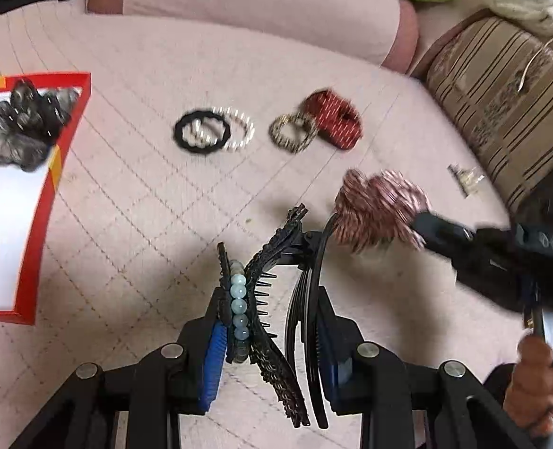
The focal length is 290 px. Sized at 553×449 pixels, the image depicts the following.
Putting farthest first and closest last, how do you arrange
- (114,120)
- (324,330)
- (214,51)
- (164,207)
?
(214,51) → (114,120) → (164,207) → (324,330)

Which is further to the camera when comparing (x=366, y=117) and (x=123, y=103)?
(x=366, y=117)

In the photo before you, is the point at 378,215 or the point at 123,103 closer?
the point at 378,215

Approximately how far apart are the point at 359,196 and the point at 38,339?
0.247 metres

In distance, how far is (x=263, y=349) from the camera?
10.7 cm

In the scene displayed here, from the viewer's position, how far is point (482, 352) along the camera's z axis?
25.7cm

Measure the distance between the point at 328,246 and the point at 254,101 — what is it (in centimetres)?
20.7

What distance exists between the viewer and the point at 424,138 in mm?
462

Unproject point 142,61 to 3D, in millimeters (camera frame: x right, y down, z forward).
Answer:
(-180, -220, 318)

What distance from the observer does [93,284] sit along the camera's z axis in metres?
0.171

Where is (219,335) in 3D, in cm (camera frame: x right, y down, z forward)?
(-1.9, 3.8, 9.3)

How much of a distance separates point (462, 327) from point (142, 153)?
381 millimetres

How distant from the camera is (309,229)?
26.7cm

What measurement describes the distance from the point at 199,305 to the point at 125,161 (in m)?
0.146

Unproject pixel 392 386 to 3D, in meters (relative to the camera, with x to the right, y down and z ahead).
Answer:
(0.030, 0.042, 0.062)

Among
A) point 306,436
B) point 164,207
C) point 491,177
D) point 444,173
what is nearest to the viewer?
point 306,436

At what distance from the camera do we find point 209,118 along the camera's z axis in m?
0.287

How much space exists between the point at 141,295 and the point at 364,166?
0.958 ft

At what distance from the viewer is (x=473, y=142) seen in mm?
537

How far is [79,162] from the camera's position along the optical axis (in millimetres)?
215

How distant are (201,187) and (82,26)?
16.59 inches

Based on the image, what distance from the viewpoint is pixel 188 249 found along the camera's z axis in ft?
0.704

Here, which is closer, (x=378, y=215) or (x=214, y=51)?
(x=378, y=215)
